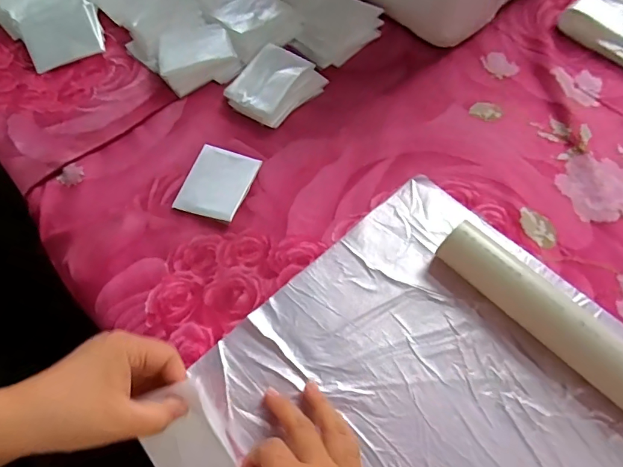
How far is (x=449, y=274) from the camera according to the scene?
0.385 m

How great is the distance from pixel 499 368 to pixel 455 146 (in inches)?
8.70

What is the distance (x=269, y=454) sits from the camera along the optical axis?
277mm

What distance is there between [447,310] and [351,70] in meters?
0.295

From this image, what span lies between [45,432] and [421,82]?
0.476 m

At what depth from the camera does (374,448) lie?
0.322 m

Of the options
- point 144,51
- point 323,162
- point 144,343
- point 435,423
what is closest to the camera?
point 144,343

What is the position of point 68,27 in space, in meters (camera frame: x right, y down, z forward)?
(-0.306, -0.259, 0.514)

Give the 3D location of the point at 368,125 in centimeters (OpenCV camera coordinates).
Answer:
(5.9, -11.5, 46.5)

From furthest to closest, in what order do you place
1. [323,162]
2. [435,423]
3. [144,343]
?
1. [323,162]
2. [435,423]
3. [144,343]

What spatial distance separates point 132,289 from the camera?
0.375 metres

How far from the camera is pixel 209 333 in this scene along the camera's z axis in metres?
0.358

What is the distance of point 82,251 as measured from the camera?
1.282ft

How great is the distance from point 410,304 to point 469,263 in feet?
0.192

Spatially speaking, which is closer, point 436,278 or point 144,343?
point 144,343

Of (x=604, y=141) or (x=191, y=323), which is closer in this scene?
(x=191, y=323)

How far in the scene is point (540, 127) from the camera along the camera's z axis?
473 mm

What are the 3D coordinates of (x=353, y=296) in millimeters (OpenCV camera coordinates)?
(35, 55, 377)

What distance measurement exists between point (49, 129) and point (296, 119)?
0.277m

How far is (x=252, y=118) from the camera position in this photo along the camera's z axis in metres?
0.462

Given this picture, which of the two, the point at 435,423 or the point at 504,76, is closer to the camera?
the point at 435,423

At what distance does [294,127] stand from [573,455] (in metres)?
0.367

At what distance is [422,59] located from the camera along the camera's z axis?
0.514m
